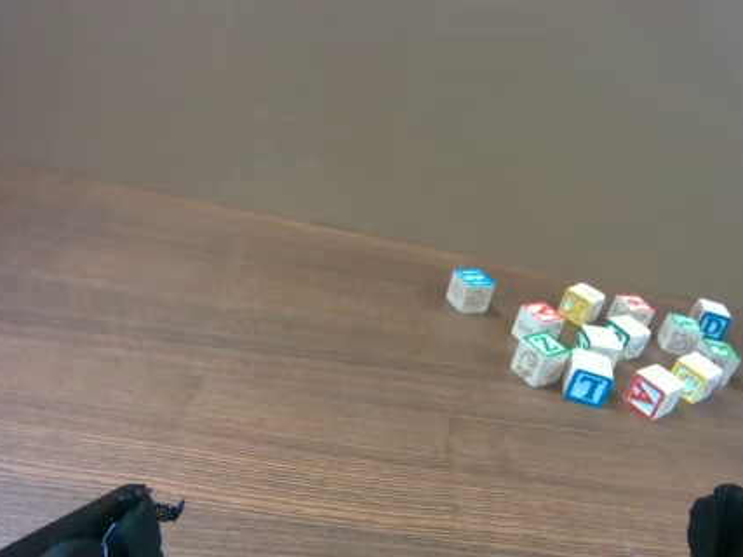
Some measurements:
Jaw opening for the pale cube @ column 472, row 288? A grasp on the pale cube @ column 472, row 288 requires a jaw opening of about 3.9 cm.
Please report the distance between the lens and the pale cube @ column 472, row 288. The distance from the camera to the pale cube @ column 472, row 288 is 49.9 cm.
